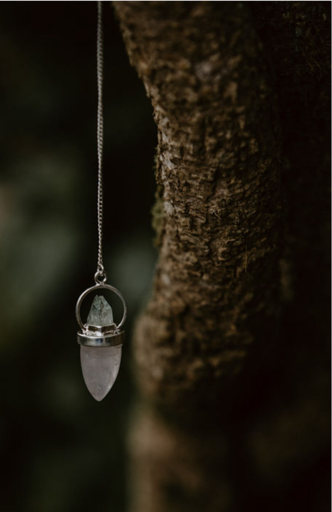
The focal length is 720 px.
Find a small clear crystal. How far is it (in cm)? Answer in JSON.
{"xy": [100, 312], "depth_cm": 24.6}
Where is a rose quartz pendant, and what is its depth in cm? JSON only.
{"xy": [99, 343], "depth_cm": 24.2}
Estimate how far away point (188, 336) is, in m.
0.288
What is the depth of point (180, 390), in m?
0.316
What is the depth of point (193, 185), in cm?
23.0
